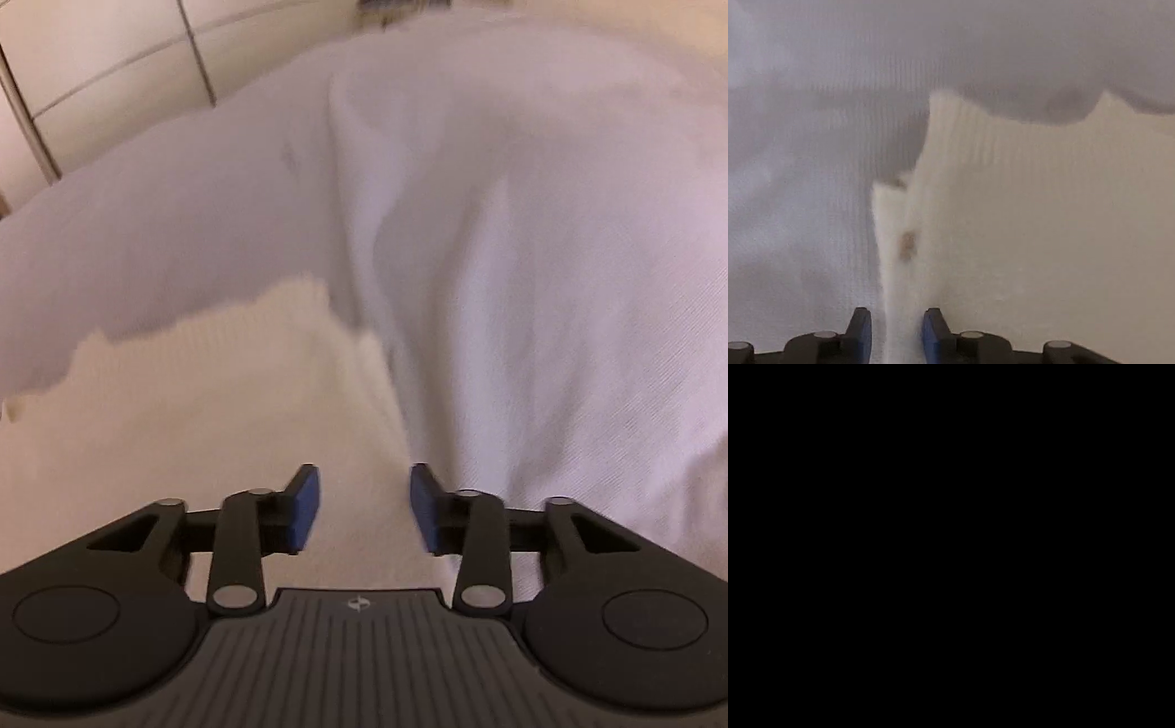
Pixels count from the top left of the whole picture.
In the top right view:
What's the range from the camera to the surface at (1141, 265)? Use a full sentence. The surface at (1141, 265) appears at a camera distance of 20.7 cm.
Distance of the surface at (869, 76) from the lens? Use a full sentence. The camera depth at the surface at (869, 76) is 26.5 cm.
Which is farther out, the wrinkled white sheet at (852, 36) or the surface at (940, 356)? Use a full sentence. Between the wrinkled white sheet at (852, 36) and the surface at (940, 356), the object deeper in the scene is the wrinkled white sheet at (852, 36).
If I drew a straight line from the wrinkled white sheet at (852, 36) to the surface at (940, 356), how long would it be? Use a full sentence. The real-world distance between the wrinkled white sheet at (852, 36) and the surface at (940, 356) is approximately 25.2 cm.
